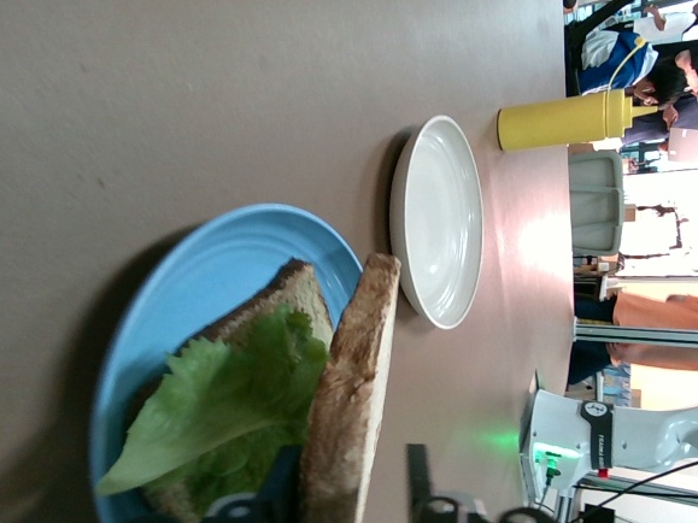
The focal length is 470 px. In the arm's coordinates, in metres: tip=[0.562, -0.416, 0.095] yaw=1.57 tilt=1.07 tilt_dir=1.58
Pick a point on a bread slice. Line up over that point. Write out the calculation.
Bread slice: at (347, 406)
Where the gripper would land: (234, 441)
Offset right in the image ~ -0.019 m, ignoring height (the point only appears right of the landing spot because of the viewpoint)
Offset up in the image ~ 0.030 m
Image right, in the arm's axes = (cos(yaw), sin(yaw)) = (cos(1.57), sin(1.57)) = (0.001, 1.000)
Image up, in the arm's axes = (-sin(yaw), cos(yaw)) = (-1.000, 0.001)
Move = offset right * image right + offset up * image up = -0.019 * (0.001, 1.000) + 0.030 * (-1.000, 0.001) = (-0.030, -0.019) m
Goal = tip + move = (0.562, -0.416) + (-0.030, -0.019) = (0.532, -0.435) m
Length of the move = sqrt((-0.030)**2 + (-0.019)**2) = 0.036 m
Lined up already (within 0.02 m)? 0.036 >= 0.02, so no
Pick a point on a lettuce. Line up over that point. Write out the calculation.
Lettuce: at (229, 404)
Where the gripper would land: (234, 441)
Offset right in the image ~ 0.004 m
Offset up in the image ~ 0.014 m
Image right, in the arm's axes = (cos(yaw), sin(yaw)) = (cos(1.57), sin(1.57)) = (0.001, 1.000)
Image up, in the arm's axes = (-sin(yaw), cos(yaw)) = (-1.000, 0.001)
Move = offset right * image right + offset up * image up = 0.004 * (0.001, 1.000) + 0.014 * (-1.000, 0.001) = (-0.014, 0.004) m
Goal = tip + move = (0.562, -0.416) + (-0.014, 0.004) = (0.548, -0.412) m
Length of the move = sqrt((-0.014)**2 + 0.004**2) = 0.015 m
Lined up already (within 0.02 m)? 0.015 < 0.02, so yes
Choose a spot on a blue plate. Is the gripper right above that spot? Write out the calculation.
Blue plate: at (232, 256)
Where the gripper would land: (234, 441)
Offset right in the image ~ 0.037 m
Offset up in the image ~ 0.077 m
Image right, in the arm's axes = (cos(yaw), sin(yaw)) = (cos(1.57), sin(1.57)) = (0.001, 1.000)
Image up, in the arm's axes = (-sin(yaw), cos(yaw)) = (-1.000, 0.001)
Move = offset right * image right + offset up * image up = 0.037 * (0.001, 1.000) + 0.077 * (-1.000, 0.001) = (-0.077, 0.037) m
Goal = tip + move = (0.562, -0.416) + (-0.077, 0.037) = (0.485, -0.379) m
Length of the move = sqrt((-0.077)**2 + 0.037**2) = 0.085 m
Lined up (within 0.02 m)? 0.085 >= 0.02, so no
